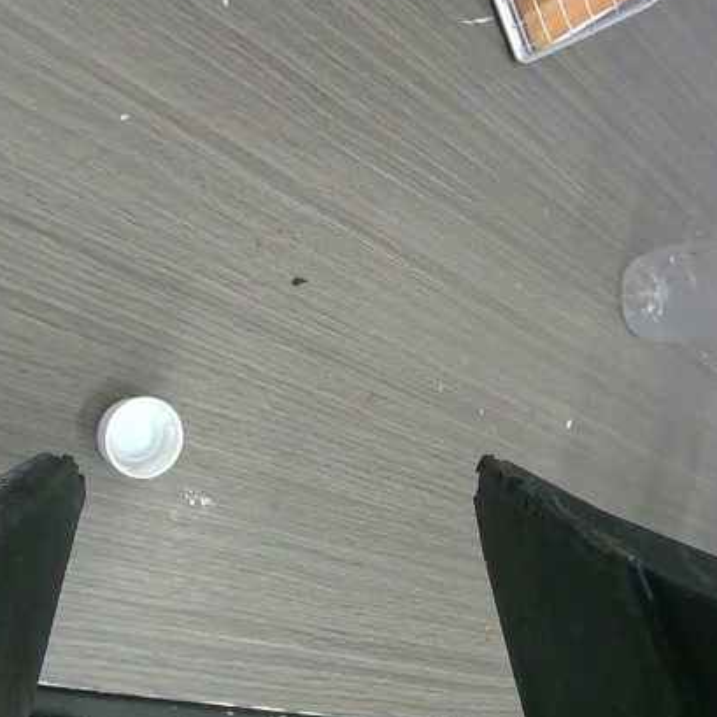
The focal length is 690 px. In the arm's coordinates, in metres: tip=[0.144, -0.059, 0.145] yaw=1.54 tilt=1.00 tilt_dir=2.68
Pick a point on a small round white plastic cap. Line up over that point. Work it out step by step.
Small round white plastic cap: pixel (139, 428)
Going straight down, the gripper lands at: (92, 443)
Gap right in the image ≈ 0.016 m
Gap up in the image ≈ 0.005 m
Image right, in the arm's axes = (cos(yaw), sin(yaw)) = (cos(1.54), sin(1.54)) = (0.031, 1.000)
Image up, in the arm's axes = (-sin(yaw), cos(yaw)) = (-1.000, 0.031)
Move = gap right × image right + gap up × image up = 0.016 × (0.031, 1.000) + 0.005 × (-1.000, 0.031) = (-0.005, 0.016) m
Target = tip + move = (0.144, -0.059) + (-0.005, 0.016) = (0.139, -0.043) m
Length of the move = √((-0.005)² + 0.016²) = 0.017 m
Lined up to begin with (within 0.02 m)? 0.017 < 0.02, so yes
